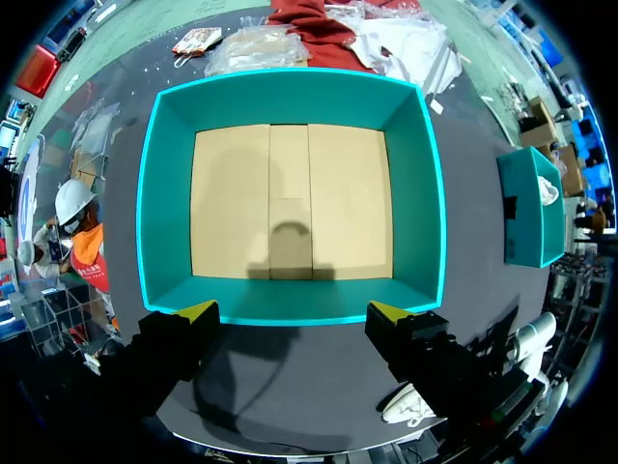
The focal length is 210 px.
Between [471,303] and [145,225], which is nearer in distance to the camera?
[145,225]

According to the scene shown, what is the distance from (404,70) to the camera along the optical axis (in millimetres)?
328

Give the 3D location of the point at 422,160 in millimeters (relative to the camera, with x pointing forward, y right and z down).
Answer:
(227, 160, -93)

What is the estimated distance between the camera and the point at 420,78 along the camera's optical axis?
32.5 centimetres

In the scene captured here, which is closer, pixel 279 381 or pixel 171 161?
pixel 171 161

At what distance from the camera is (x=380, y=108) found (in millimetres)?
262

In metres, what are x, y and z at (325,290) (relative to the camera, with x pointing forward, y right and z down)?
(0.278, 0.033, 0.083)

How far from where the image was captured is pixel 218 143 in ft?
1.050

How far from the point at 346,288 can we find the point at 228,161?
280 millimetres

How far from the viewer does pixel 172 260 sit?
0.858 feet

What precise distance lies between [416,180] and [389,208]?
0.299 feet

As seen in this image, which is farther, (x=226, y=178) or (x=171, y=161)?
(x=226, y=178)

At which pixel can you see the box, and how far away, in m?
(290, 82), 0.214 m

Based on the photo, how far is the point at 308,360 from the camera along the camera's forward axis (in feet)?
1.102

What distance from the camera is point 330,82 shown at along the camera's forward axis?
0.700 ft

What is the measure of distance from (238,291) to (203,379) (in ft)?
0.942

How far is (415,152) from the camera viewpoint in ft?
0.787

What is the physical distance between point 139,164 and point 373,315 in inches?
19.12
